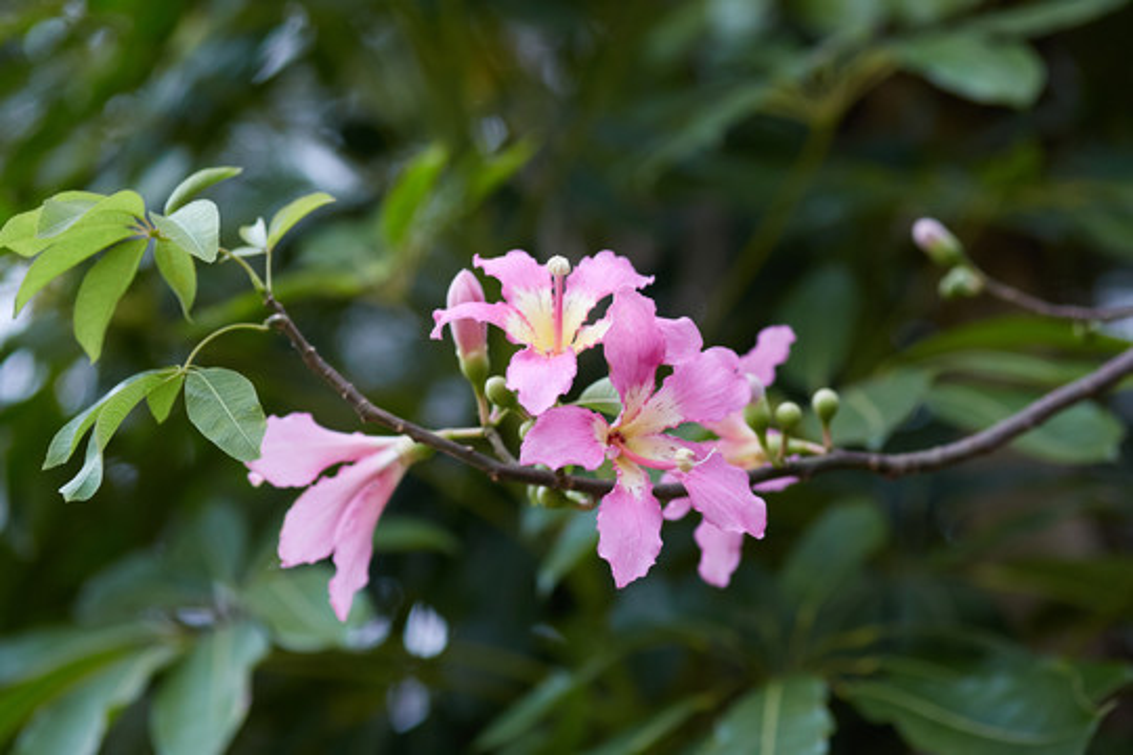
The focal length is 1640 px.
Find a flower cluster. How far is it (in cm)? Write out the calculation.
Location: (559, 426)
Opposite edges: (252, 472), (773, 376)
Span in pixels = sqrt((773 - 252)**2 + (472 - 376)**2) = 530 px
Real span ~ 21.9 cm
Depth = focal length * real span / span in pixels = 1640 * 21.9 / 530 = 67.8 cm
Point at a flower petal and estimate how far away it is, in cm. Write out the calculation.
Location: (359, 540)
Opposite edges: (334, 613), (393, 464)
Span in pixels = sqrt((393 - 334)**2 + (613 - 464)**2) = 160 px
Real span ~ 7.1 cm
Depth = focal length * real span / span in pixels = 1640 * 7.1 / 160 = 72.8 cm
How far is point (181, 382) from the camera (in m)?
0.681
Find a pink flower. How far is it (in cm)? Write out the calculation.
Location: (651, 439)
Opposite edges: (643, 296), (647, 571)
Span in pixels = sqrt((647 - 643)**2 + (571 - 296)**2) = 275 px
Real span ~ 11.1 cm
Depth = focal length * real span / span in pixels = 1640 * 11.1 / 275 = 66.2 cm
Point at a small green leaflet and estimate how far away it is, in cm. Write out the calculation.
Location: (105, 294)
Opposite edges: (82, 349), (129, 242)
Span in pixels = sqrt((129 - 82)**2 + (349 - 242)**2) = 117 px
Real span ~ 4.9 cm
Depth = focal length * real span / span in pixels = 1640 * 4.9 / 117 = 68.7 cm
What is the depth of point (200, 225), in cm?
65.5
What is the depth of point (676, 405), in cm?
67.9
